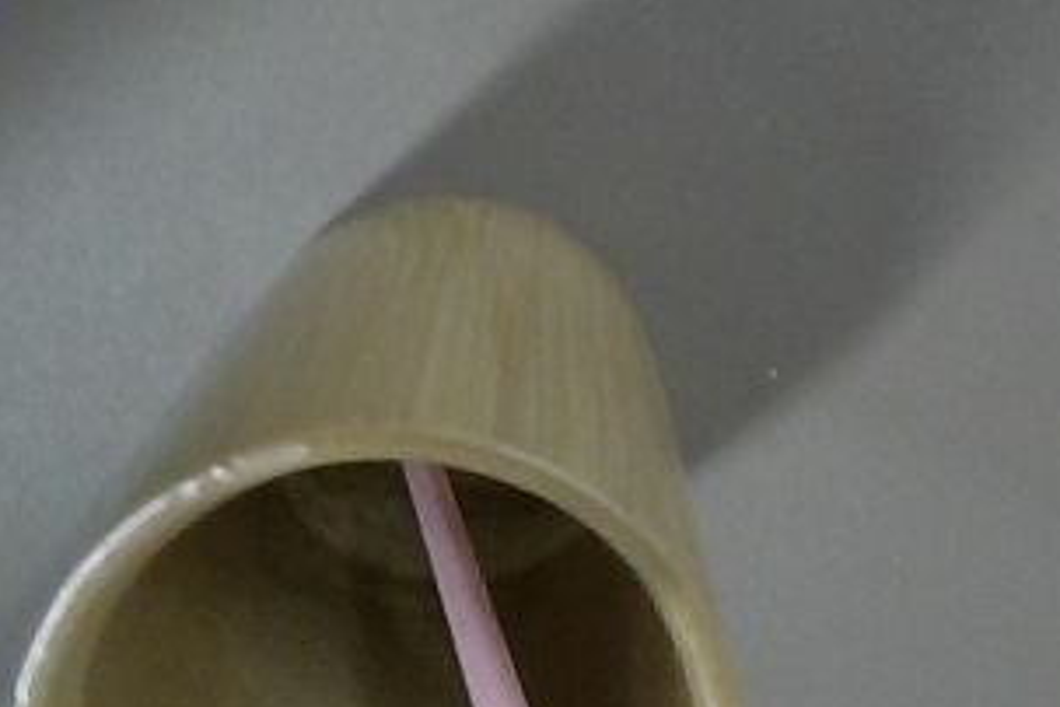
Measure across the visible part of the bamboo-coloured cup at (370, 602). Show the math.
True size ≈ 7.2 cm
Opposite edges: (57, 602), (708, 602)
Apparent size = 708 - 57 = 651 px
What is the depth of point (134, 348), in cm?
30.5
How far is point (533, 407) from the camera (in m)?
0.194
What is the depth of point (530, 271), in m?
0.260
